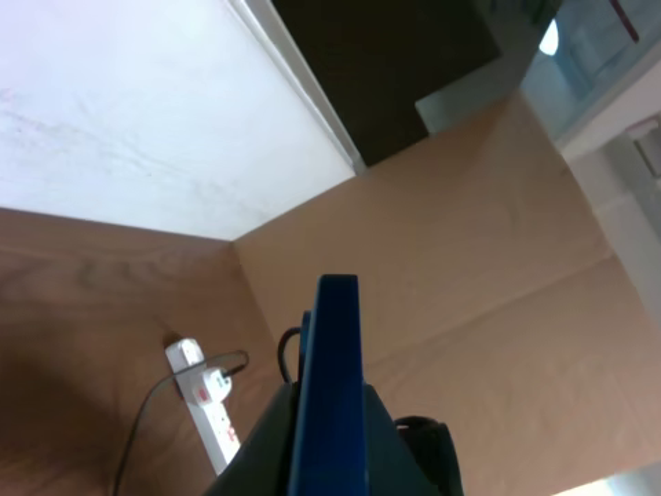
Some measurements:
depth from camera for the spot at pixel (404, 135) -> approx. 42.1 in
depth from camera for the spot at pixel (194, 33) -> approx. 15.5 in
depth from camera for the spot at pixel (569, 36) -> approx. 125.3 in
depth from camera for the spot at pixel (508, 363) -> approx. 37.2 in
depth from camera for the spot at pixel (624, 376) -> approx. 35.1 in
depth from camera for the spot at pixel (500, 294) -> approx. 37.6 in
